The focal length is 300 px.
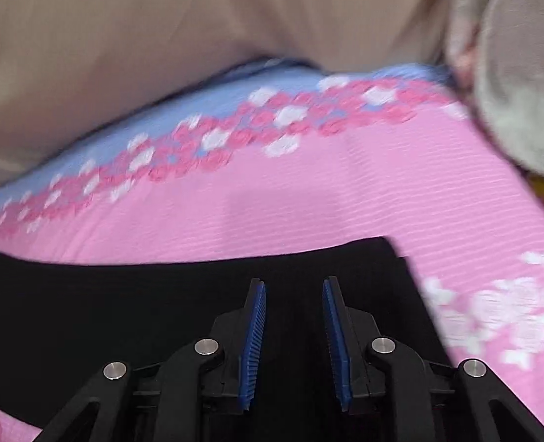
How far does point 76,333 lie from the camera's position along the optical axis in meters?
0.197

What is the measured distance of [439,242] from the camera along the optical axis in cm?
18.2

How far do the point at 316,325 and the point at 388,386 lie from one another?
0.338 feet

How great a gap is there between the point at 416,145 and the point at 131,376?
0.882 feet

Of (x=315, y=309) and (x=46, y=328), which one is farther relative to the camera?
(x=46, y=328)

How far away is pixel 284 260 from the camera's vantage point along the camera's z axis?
0.203m

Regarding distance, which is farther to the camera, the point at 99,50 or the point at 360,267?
the point at 99,50

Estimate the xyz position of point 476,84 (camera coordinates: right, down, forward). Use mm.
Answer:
(198, -135, 226)

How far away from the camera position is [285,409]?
135 millimetres

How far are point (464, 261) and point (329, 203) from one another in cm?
10.9

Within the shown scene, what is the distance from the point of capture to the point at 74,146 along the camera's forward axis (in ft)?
1.596

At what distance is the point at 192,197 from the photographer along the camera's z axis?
0.913 ft

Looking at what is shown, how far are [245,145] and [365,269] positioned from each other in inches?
7.50

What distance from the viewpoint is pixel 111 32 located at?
0.285 metres

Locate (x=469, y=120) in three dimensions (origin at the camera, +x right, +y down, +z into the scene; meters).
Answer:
(0.200, -0.103, 0.252)

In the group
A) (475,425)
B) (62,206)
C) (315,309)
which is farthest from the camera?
(62,206)

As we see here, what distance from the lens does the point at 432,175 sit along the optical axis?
22.0 centimetres

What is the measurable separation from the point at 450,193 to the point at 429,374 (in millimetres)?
177

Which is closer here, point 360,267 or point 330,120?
point 360,267

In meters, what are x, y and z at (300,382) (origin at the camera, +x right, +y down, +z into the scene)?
(0.013, 0.085, 0.143)

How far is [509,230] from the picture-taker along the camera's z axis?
0.552 feet

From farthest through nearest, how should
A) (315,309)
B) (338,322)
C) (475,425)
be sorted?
(315,309) → (338,322) → (475,425)

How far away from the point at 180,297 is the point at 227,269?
40 millimetres
